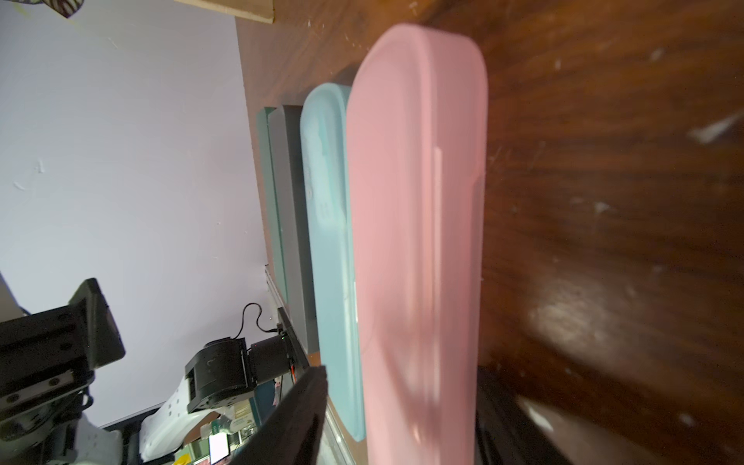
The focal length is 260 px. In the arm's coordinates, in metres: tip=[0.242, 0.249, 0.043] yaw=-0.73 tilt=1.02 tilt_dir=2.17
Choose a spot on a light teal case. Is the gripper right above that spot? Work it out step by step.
Light teal case: at (324, 109)
Spot straight below the gripper: (386, 382)
Gap right in the picture: about -0.081 m
Gap up in the picture: about 0.099 m
Picture right, in the arm's axes = (cos(yaw), sin(yaw)) = (cos(-0.73), sin(-0.73)) = (0.745, -0.667)
Picture up, in the arm's axes = (-sin(yaw), cos(yaw)) = (0.667, 0.745)
Move = gap right * picture right + gap up * picture up = -0.081 * (0.745, -0.667) + 0.099 * (0.667, 0.745) = (0.006, 0.128) m
New position = tip + move = (0.242, 0.249) + (0.006, 0.128) = (0.248, 0.377) m
Length of the move = sqrt(0.006^2 + 0.128^2) = 0.128 m
Lined up (within 0.02 m)? 0.128 >= 0.02, so no
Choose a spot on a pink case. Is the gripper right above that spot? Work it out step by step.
Pink case: at (417, 110)
Spot straight below the gripper: (386, 382)
Gap right in the picture: about 0.008 m
Gap up in the picture: about 0.085 m
Picture right, in the arm's axes = (cos(yaw), sin(yaw)) = (cos(-0.73), sin(-0.73)) = (0.745, -0.667)
Picture up, in the arm's axes = (-sin(yaw), cos(yaw)) = (0.667, 0.745)
Move = gap right * picture right + gap up * picture up = 0.008 * (0.745, -0.667) + 0.085 * (0.667, 0.745) = (0.063, 0.058) m
New position = tip + move = (0.242, 0.249) + (0.063, 0.058) = (0.305, 0.307) m
Length of the move = sqrt(0.063^2 + 0.058^2) = 0.086 m
Lined up (within 0.02 m)? 0.086 >= 0.02, so no
